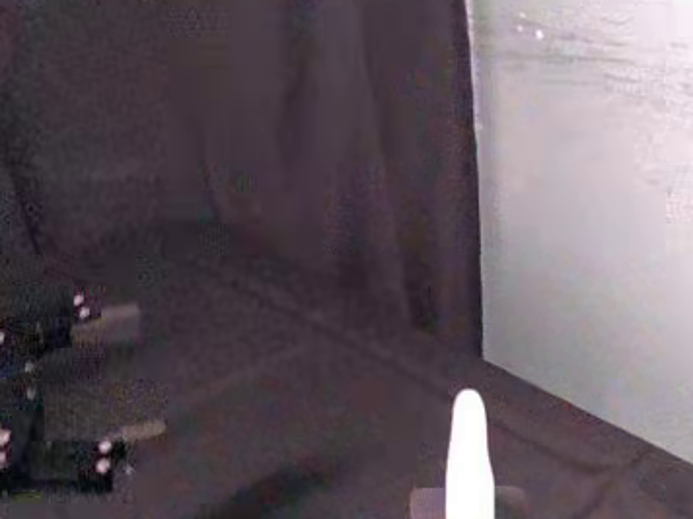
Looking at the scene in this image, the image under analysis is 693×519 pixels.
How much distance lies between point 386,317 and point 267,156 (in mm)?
323

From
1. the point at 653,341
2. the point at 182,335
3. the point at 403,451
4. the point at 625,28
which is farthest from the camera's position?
the point at 653,341

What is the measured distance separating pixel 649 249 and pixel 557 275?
0.13 metres

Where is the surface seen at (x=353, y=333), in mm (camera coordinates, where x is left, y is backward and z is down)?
(-6, -621, 59)

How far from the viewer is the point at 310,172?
901mm

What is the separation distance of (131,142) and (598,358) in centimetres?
57.8

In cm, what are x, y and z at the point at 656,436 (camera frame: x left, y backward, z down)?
(-35.0, -84.5, 20.0)

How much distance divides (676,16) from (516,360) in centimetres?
48.8

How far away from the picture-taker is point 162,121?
0.85 metres

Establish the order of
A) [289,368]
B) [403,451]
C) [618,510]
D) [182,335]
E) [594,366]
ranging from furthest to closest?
[594,366] > [182,335] > [289,368] > [403,451] > [618,510]

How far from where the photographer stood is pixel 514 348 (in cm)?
98.7

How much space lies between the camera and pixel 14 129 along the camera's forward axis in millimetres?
783

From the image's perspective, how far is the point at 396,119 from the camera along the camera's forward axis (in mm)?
885

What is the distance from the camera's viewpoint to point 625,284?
0.81 metres

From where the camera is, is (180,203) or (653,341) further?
(180,203)

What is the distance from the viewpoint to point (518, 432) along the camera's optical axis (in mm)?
485

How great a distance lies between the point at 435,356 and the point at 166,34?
18.34 inches

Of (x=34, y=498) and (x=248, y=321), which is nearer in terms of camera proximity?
(x=34, y=498)

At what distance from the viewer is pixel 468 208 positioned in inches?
35.87

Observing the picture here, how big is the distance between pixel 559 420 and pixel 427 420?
0.282 ft

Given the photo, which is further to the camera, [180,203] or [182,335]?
[180,203]

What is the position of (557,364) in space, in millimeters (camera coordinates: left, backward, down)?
(-261, -935, 130)

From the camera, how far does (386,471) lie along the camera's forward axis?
47.0cm
